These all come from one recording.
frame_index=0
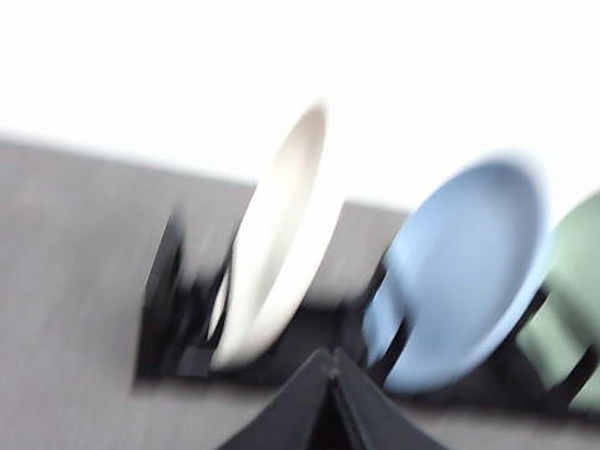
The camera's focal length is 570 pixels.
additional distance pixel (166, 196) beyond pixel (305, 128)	9.2 in
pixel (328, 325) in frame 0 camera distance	19.6 in
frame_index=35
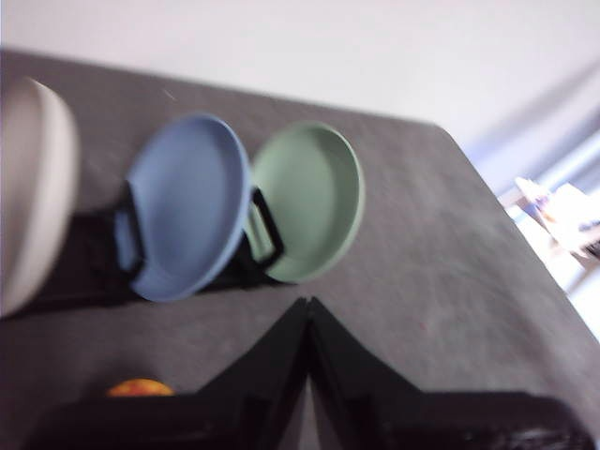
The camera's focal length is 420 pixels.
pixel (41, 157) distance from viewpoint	11.4 in
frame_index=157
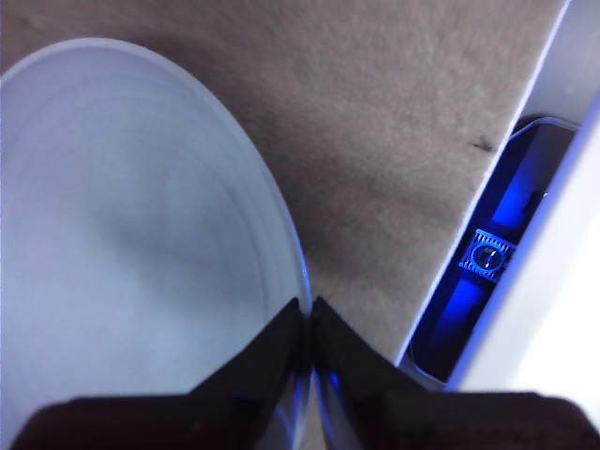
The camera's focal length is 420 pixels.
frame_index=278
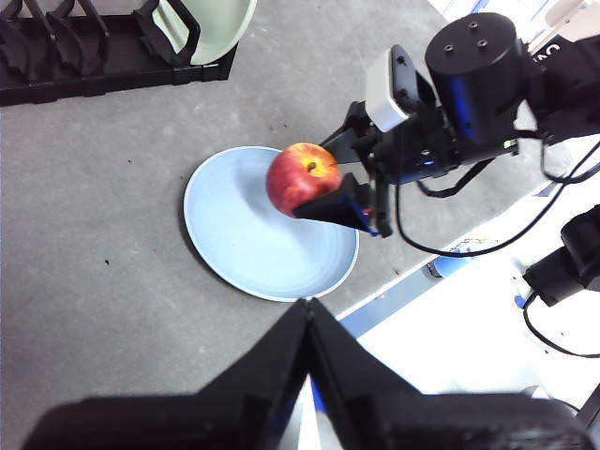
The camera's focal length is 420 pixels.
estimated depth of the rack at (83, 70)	18.2 in
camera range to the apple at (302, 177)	15.5 in
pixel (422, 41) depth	34.1 in
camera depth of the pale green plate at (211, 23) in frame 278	20.4 in
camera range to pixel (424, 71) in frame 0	28.7 in
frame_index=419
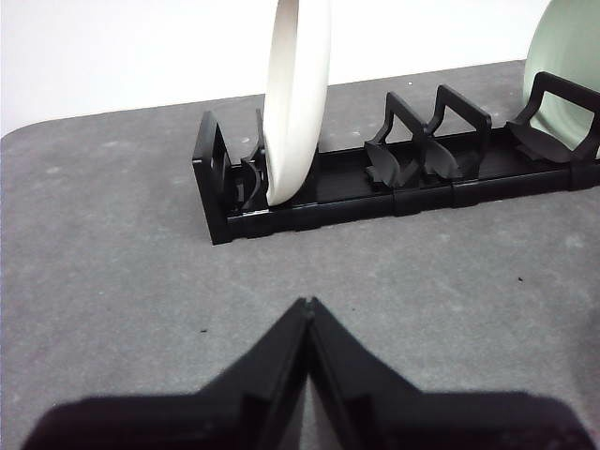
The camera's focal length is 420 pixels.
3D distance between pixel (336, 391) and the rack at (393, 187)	12.3 in
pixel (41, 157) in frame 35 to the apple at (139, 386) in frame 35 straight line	8.1 in
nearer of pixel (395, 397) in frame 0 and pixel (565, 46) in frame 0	Pixel (395, 397) in frame 0
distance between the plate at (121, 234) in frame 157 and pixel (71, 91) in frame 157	2.4 in
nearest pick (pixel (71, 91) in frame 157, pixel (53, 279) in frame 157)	Pixel (71, 91) in frame 157
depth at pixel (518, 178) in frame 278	28.8 in
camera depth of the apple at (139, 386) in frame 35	14.6 in
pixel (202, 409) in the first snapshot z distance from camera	15.2 in
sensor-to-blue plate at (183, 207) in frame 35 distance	18.4 in
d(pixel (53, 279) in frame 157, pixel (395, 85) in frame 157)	7.1 in
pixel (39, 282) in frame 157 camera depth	7.9 in
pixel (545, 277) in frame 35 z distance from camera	35.5 in
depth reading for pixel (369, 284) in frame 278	19.2 in
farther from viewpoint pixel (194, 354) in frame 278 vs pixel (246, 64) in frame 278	Pixel (246, 64) in frame 278
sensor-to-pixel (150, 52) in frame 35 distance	26.6 in
